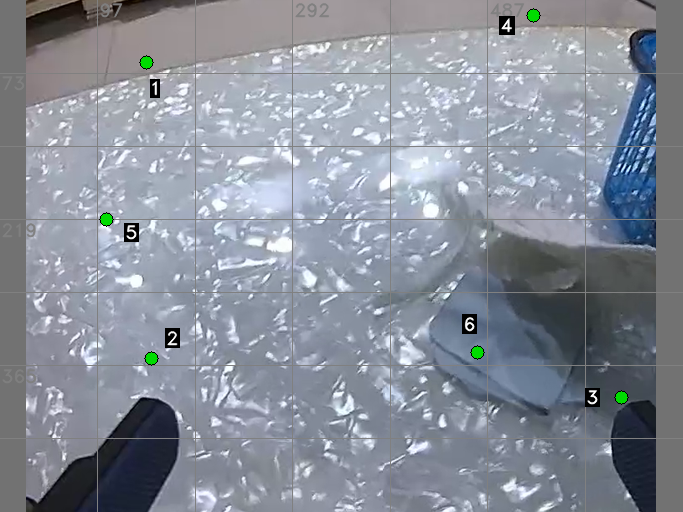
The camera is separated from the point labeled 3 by 0.27 m.
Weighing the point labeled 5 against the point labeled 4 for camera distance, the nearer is the point labeled 5.
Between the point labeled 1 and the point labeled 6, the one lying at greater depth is the point labeled 1.
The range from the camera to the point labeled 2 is 0.29 m.
